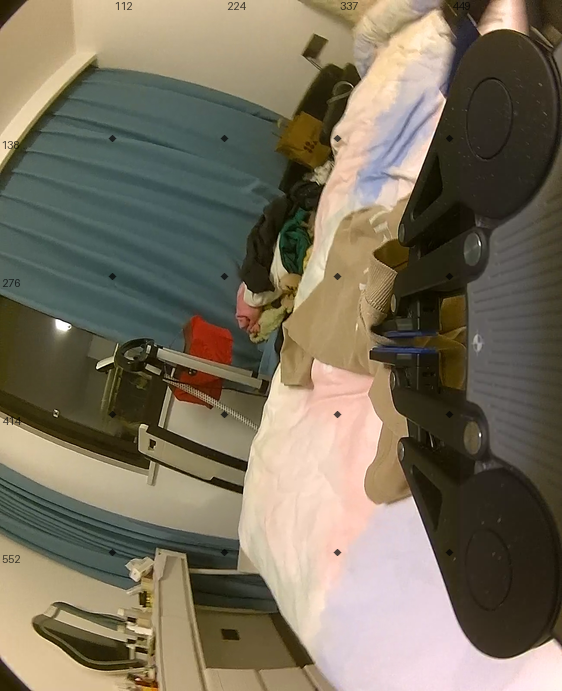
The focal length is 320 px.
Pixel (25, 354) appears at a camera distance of one hundred thirty-six centimetres.
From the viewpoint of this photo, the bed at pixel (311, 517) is thirty-five centimetres away.
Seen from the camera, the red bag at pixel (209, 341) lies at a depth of one hundred twenty-four centimetres.
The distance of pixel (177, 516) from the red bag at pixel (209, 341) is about one hundred four centimetres.
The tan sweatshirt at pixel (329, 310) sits forty-five centimetres from the camera.
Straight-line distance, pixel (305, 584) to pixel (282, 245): one hundred eighteen centimetres.
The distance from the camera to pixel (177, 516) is one hundred forty-nine centimetres.
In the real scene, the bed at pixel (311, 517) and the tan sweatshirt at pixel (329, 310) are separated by twenty-eight centimetres, point to point.
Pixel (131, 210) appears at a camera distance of one hundred forty-five centimetres.
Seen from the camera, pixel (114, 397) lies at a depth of one hundred fifty-five centimetres.
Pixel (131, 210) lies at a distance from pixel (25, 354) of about one hundred five centimetres.
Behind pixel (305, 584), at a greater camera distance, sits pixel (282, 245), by ninety-seven centimetres.
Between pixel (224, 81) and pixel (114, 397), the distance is two hundred six centimetres.
